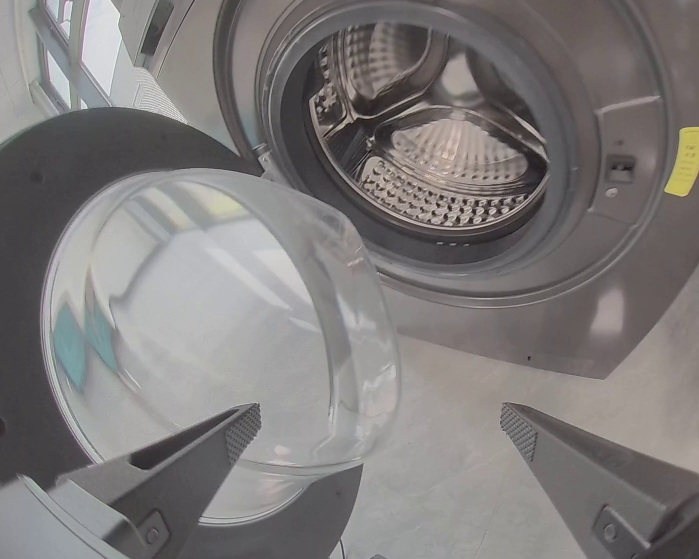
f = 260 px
between the surface at [589, 336] and the surface at [436, 341] which is further from camera
The surface at [436, 341].
between the surface at [427, 166] and the surface at [507, 107] which is further from camera
The surface at [427, 166].
between the surface at [533, 368] and the surface at [356, 116] which is further from camera
The surface at [356, 116].
From the camera, how far is the surface at [368, 230]?
38.9cm.
Let me check the distance from the surface at [436, 341] to the surface at [533, 368].
22.3cm.
Between the surface at [356, 116] and the surface at [427, 166], how far is it?
19.8cm.
